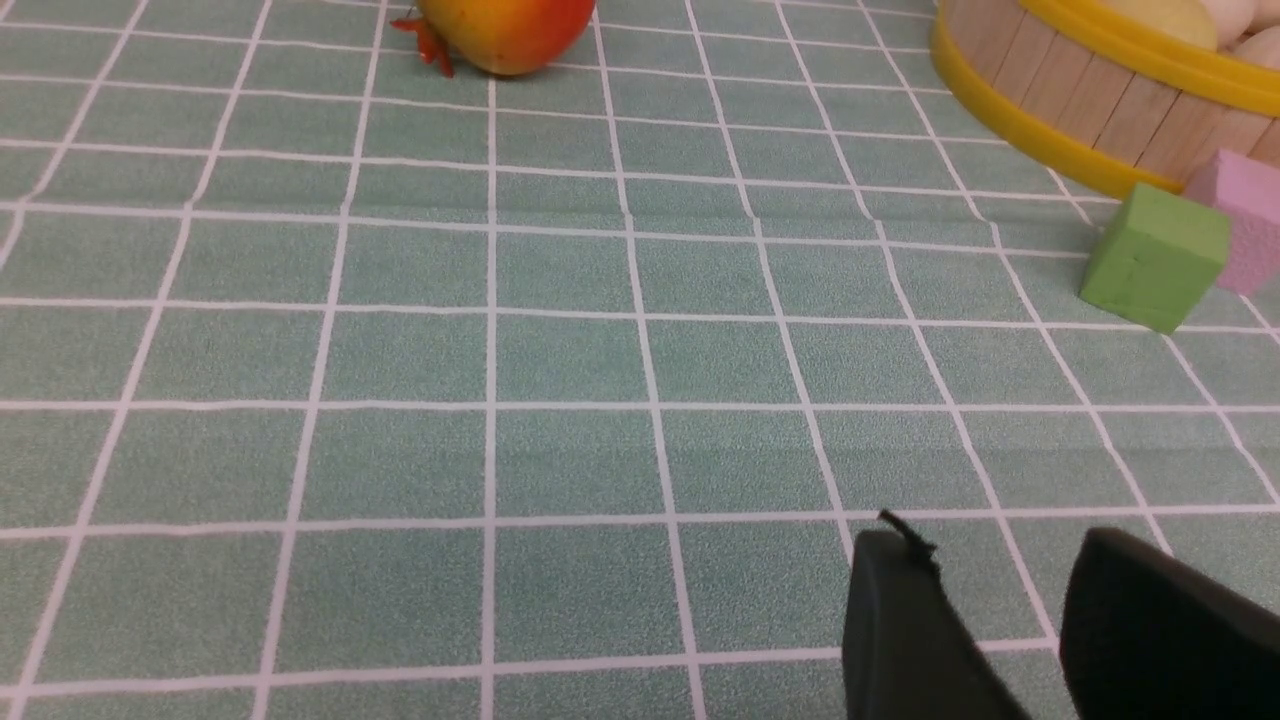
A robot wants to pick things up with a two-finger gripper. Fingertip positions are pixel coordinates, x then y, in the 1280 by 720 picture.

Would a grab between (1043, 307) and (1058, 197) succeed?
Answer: No

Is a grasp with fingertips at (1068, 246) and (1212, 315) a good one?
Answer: Yes

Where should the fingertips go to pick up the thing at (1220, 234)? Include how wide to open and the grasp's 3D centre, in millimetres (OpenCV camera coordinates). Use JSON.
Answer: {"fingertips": [[1060, 246], [1216, 309]], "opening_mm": 57, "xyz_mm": [177, -34, 327]}

